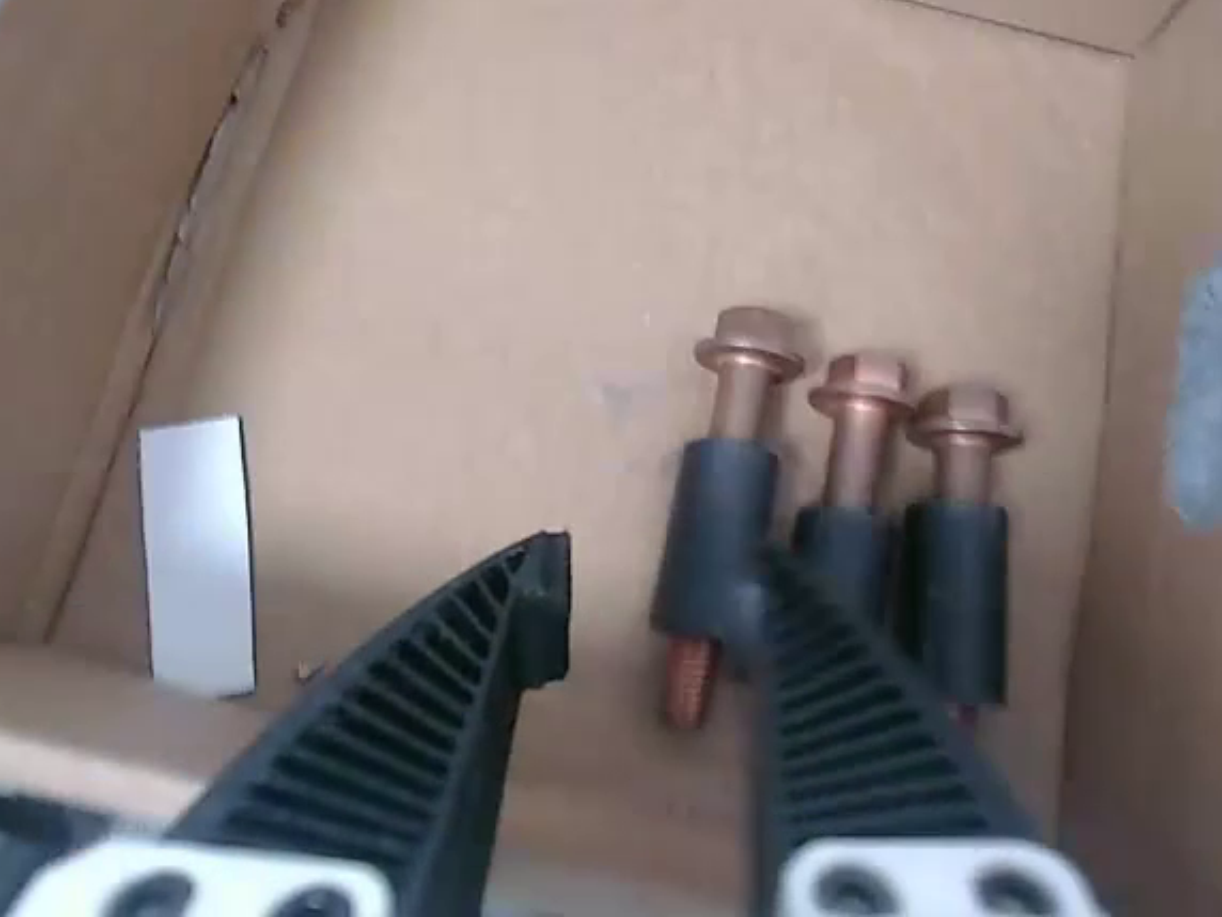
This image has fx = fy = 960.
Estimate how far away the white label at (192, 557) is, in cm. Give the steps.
True size ≈ 1.9 cm
Endpoints: (147, 561), (253, 554)
Size in pixels = √((253 - 147)² + (561 - 554)²) = 106 px
Depth = focal length · true size / size in pixels = 960 · 1.9 / 106 = 17.2 cm
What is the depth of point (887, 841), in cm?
8.1
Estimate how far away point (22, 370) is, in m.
0.152
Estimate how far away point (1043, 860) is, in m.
0.076
